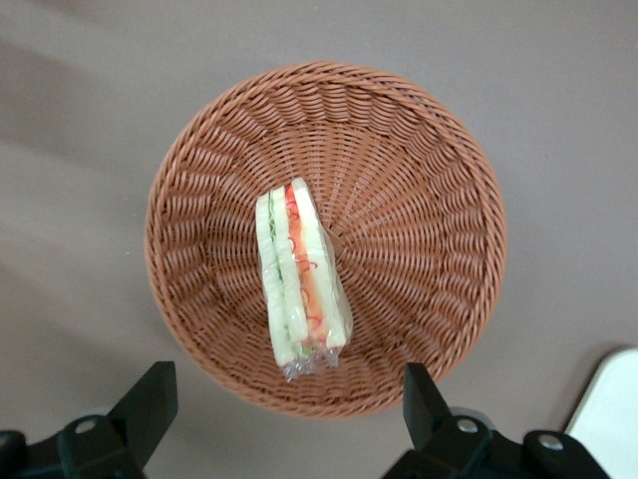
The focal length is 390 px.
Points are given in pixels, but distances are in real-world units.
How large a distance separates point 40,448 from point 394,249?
0.939ft

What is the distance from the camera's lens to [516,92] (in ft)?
1.102

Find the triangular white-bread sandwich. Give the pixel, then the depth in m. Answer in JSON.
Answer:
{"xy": [294, 280], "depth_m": 0.270}

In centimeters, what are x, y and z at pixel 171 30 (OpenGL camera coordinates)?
(-13.3, 18.9, -34.0)

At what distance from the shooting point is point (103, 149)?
36.0 centimetres

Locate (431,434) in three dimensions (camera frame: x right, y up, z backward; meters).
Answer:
(0.032, -0.055, -0.111)

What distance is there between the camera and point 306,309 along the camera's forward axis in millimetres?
260

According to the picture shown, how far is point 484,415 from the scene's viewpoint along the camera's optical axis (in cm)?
38.9

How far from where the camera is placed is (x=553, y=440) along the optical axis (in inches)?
3.69

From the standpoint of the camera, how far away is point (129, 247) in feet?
1.233

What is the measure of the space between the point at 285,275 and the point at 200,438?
0.250 metres

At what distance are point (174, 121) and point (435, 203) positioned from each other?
0.248 m

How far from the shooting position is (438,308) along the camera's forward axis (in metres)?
0.346

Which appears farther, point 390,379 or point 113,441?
point 390,379

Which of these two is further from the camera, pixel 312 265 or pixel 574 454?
pixel 312 265

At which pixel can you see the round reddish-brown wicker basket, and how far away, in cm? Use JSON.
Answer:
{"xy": [418, 214], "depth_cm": 34.2}

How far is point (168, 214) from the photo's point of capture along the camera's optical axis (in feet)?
1.048

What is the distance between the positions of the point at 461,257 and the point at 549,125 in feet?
0.468
